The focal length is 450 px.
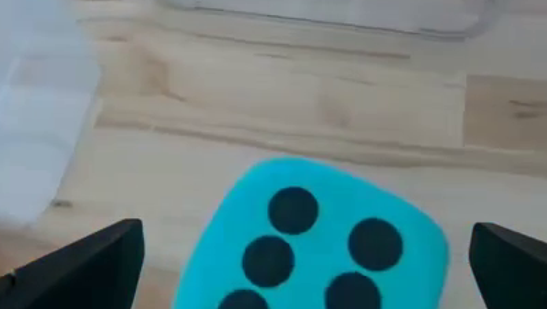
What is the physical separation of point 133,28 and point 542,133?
259 mm

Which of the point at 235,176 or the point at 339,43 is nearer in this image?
the point at 235,176

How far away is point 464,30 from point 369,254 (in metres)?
0.18

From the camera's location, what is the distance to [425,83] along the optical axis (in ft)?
0.84

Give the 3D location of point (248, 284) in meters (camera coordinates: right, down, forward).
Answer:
(-0.008, 0.041, 0.140)

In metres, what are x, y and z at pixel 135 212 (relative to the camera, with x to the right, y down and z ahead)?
(-0.078, 0.032, 0.249)

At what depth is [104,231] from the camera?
0.10 meters

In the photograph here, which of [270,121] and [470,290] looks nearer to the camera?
[470,290]

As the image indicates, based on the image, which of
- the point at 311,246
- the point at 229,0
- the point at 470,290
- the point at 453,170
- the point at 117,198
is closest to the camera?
the point at 311,246

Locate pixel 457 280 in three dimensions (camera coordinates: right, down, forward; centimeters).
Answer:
(8.6, 5.9, 21.0)

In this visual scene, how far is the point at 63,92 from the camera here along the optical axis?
29.2 centimetres

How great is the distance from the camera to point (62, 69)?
0.30 metres

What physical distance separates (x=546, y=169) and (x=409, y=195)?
2.73 inches

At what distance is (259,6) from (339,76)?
7.7 centimetres

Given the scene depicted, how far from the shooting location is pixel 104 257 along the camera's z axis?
86 mm

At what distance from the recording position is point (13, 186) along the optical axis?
26.8 cm

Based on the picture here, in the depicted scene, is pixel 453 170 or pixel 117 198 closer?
pixel 453 170

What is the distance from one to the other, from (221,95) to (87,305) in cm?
20.4

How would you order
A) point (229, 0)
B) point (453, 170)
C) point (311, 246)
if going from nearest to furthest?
1. point (311, 246)
2. point (453, 170)
3. point (229, 0)

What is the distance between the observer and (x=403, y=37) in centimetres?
27.2

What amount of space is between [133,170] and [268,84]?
0.10 meters

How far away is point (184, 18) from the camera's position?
0.30 metres

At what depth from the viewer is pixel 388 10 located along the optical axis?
28.2 cm
